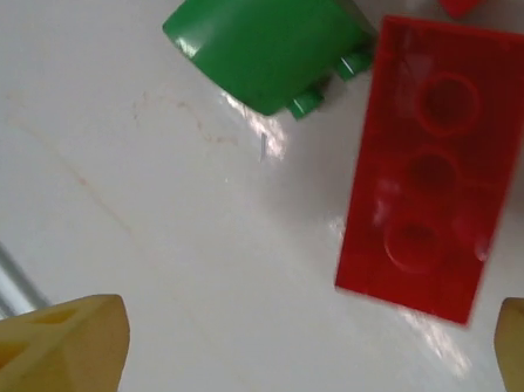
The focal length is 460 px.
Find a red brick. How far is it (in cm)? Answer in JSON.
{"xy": [444, 166], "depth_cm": 9.6}
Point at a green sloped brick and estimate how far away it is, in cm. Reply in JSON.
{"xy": [267, 27], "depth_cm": 9.7}
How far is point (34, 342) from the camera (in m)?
0.071
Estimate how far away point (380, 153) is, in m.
0.100
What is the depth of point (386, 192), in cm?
10.1
